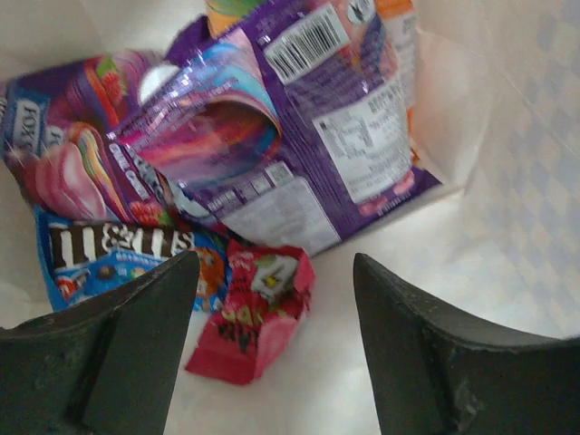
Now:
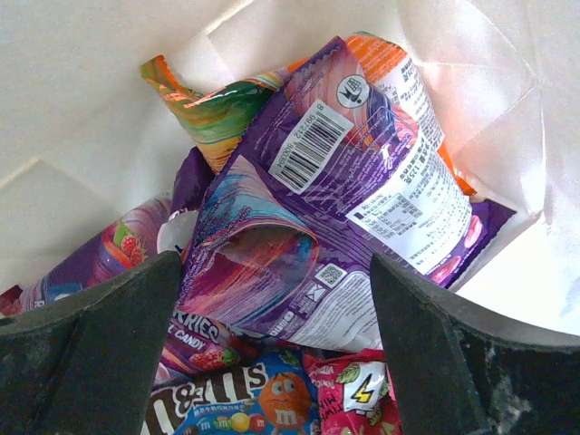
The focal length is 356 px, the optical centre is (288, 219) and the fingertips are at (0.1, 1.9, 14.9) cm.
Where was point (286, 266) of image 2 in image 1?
[245, 151]
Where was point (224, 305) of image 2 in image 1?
[177, 166]
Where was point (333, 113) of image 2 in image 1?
[337, 22]
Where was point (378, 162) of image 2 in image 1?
[356, 82]
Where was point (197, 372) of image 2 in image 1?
[131, 221]
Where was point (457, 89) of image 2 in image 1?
[438, 62]
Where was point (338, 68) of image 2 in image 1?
out of view
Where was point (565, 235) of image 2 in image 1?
[472, 206]
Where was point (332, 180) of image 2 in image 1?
[315, 83]
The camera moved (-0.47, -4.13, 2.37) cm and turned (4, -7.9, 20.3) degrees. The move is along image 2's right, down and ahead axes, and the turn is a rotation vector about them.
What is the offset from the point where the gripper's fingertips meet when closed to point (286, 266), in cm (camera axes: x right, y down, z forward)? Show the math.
Same point in image 1: (245, 151)
Lens distortion: small
With the camera's turn undone = (245, 151) rotated by (-4, 7.9, -20.3) degrees = (277, 187)
Shift in y = 187 - 266 = -79 px
Pixels from centre = 187 - 219 = -32 px
Depth = (focal length * move down - pixels from centre * move ahead) / shift = (356 * (-4.13) - (-32) * 2.37) / (-79) = (-1470.28 - (-75.84)) / (-79) = -1394.44 / (-79) = 17.7 cm
Right of the camera = (x - centre x) * depth / focal length = (286 - 288) * 17.7 / 356 = -0.1 cm
Down from the camera = (y - centre y) * depth / focal length = (266 - 219) * 17.7 / 356 = 2.3 cm
From the fingertips = (right, down, depth) - fingertips = (-0.1, 2.3, 17.7) - (0.1, 1.9, 14.9) = (-0.2, 0.4, 2.8) cm
Between the fingers? no
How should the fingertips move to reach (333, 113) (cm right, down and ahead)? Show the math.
Same point in image 1: (337, 22)
Lens distortion: small
With the camera's turn undone = (337, 22) rotated by (-4, 7.9, -20.3) degrees = (318, 37)
Shift in y = 37 - 113 = -76 px
Pixels from centre = 37 - 219 = -182 px
Depth = (focal length * move down - pixels from centre * move ahead) / shift = (356 * (-4.13) - (-182) * 2.37) / (-76) = (-1470.28 - (-431.34)) / (-76) = -1038.94 / (-76) = 13.7 cm
Right of the camera = (x - centre x) * depth / focal length = (333 - 288) * 13.7 / 356 = 1.7 cm
Down from the camera = (y - centre y) * depth / focal length = (113 - 219) * 13.7 / 356 = -4.1 cm
From the fingertips = (right, down, depth) - fingertips = (1.7, -4.1, 13.7) - (0.1, 1.9, 14.9) = (1.6, -6.0, -1.2) cm
Between the fingers? no
